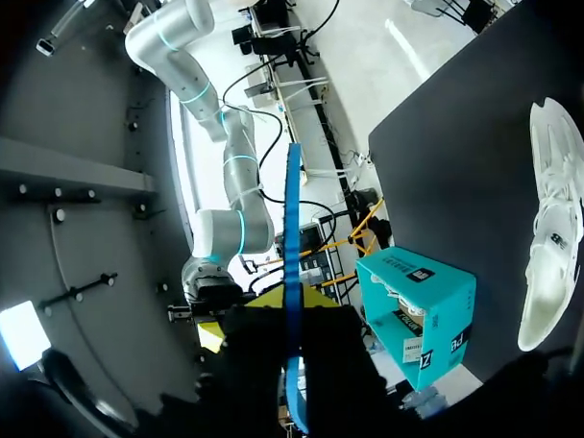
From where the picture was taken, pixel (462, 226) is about 30.8 centimeters away.
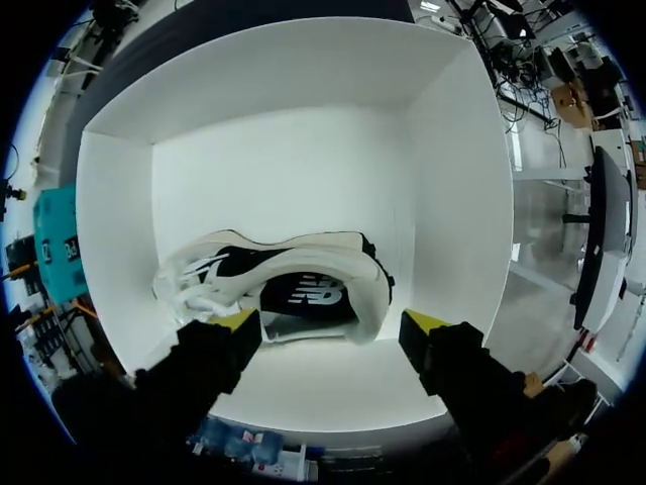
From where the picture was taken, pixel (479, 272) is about 12.0 centimeters away.
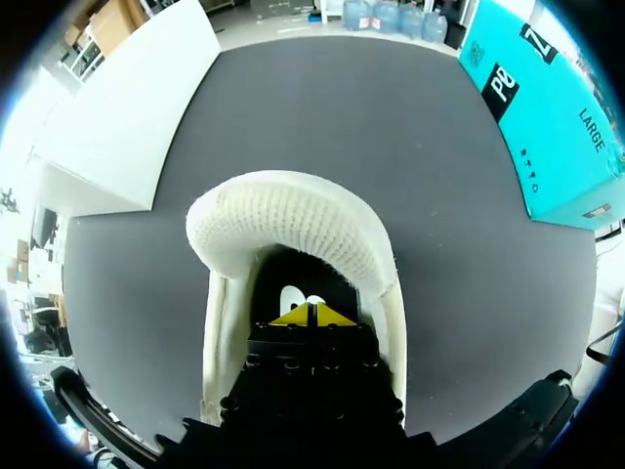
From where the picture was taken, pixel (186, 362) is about 13.4 centimeters away.
